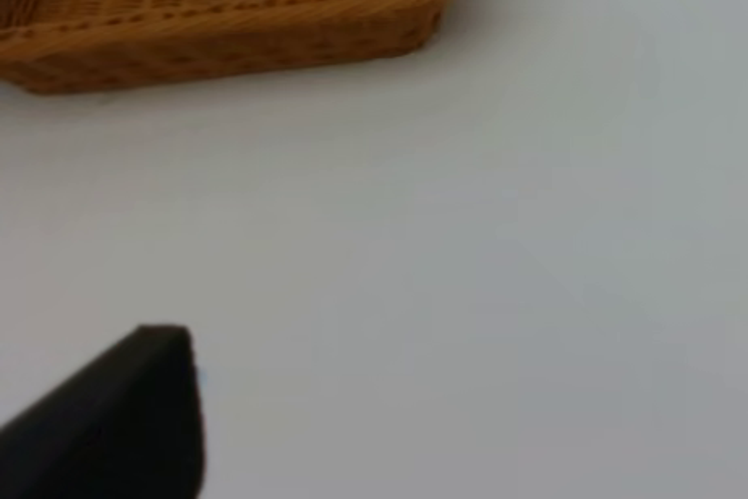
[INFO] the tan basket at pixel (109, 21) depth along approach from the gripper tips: 36.6 cm.
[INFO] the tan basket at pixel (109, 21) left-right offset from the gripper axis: 20.2 cm left.
